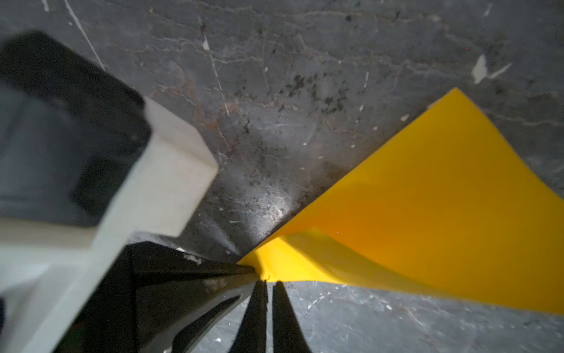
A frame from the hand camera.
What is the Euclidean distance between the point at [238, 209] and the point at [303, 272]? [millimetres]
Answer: 59
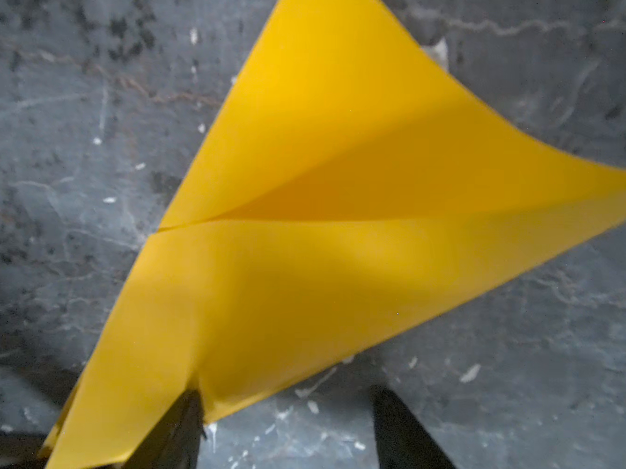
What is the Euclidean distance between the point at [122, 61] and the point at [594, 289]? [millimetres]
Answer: 128
